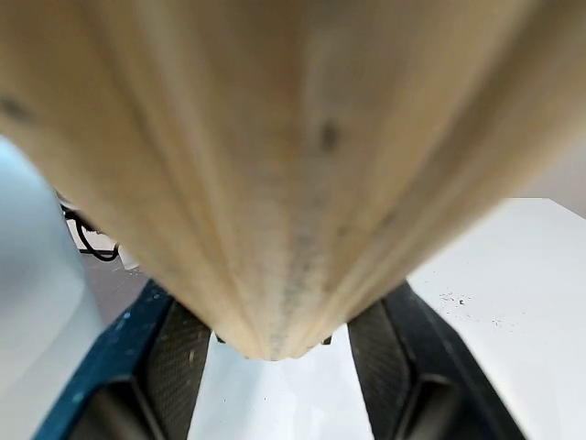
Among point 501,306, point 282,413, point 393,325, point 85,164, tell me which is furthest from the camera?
point 501,306

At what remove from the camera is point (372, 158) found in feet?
0.139

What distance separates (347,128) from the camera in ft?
0.132

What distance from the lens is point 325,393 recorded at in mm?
320

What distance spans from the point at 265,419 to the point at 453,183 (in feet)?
1.078

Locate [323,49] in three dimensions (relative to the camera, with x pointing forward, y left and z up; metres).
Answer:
(0.053, -0.007, 0.035)

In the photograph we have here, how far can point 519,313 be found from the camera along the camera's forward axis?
15.93 inches

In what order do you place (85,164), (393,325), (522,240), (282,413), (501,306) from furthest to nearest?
(522,240) → (501,306) → (282,413) → (393,325) → (85,164)

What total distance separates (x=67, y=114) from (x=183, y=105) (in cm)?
1.5

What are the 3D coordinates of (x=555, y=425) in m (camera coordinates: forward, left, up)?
(0.271, -0.269, -0.192)

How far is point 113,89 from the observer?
35 millimetres

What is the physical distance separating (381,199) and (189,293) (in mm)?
47

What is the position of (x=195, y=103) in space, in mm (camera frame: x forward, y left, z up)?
(41, 14, 20)

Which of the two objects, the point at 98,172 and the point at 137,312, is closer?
the point at 98,172

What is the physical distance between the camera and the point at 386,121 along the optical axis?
0.040 m

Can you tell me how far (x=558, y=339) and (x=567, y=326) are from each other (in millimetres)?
37

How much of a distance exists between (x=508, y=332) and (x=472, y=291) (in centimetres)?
8.6

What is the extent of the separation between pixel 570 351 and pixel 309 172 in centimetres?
48.7

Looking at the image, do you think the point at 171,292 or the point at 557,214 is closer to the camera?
the point at 171,292

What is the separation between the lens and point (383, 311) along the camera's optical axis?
66mm

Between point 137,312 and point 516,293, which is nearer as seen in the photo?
point 137,312

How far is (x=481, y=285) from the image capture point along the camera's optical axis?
0.464 m

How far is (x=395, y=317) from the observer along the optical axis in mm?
63
